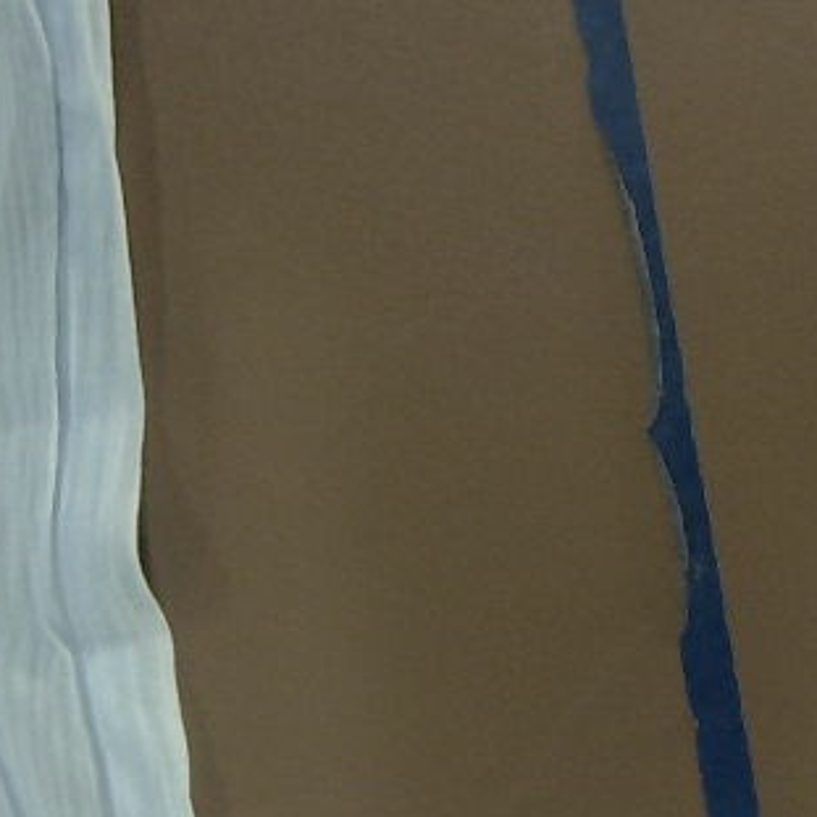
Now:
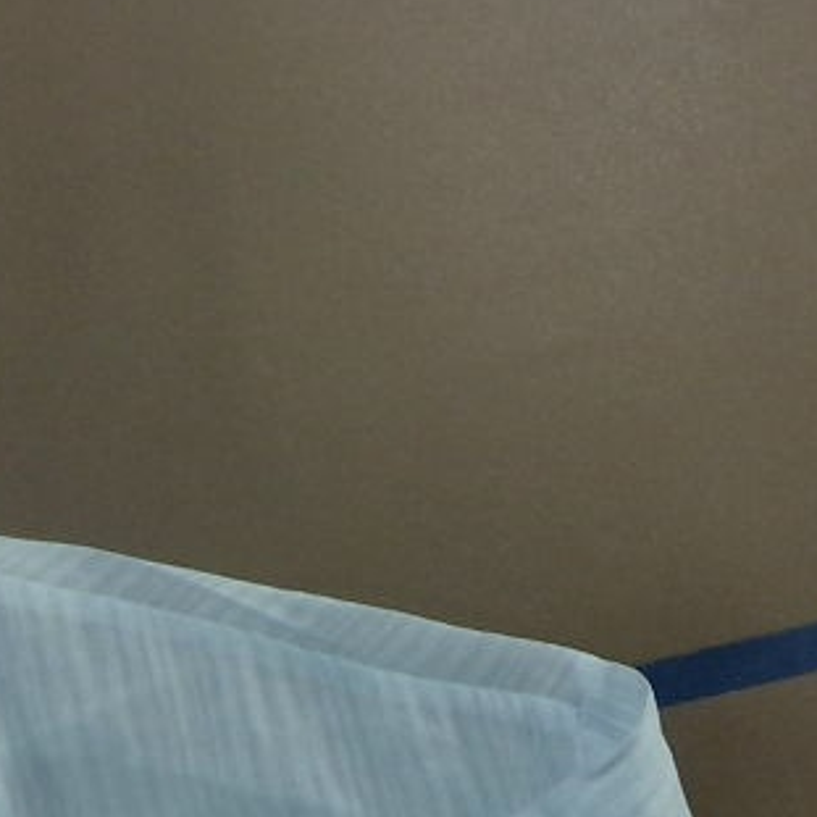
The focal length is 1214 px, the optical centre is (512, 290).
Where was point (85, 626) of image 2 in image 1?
out of view
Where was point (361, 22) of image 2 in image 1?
out of view
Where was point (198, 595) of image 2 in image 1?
out of view
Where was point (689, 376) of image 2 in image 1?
out of view
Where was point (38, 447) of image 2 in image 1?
out of view
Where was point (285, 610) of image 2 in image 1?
out of view
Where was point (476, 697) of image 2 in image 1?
out of view
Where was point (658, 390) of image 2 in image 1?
out of view
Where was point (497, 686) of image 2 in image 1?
out of view
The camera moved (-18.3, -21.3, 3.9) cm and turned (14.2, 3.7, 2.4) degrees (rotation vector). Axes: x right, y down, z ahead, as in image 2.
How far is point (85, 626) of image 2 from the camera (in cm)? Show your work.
Same point in image 1: out of view, so can't triangulate
Estimated depth: about 27.1 cm
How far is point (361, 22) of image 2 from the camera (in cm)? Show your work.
Same point in image 1: out of view, so can't triangulate
Estimated depth: about 32.1 cm
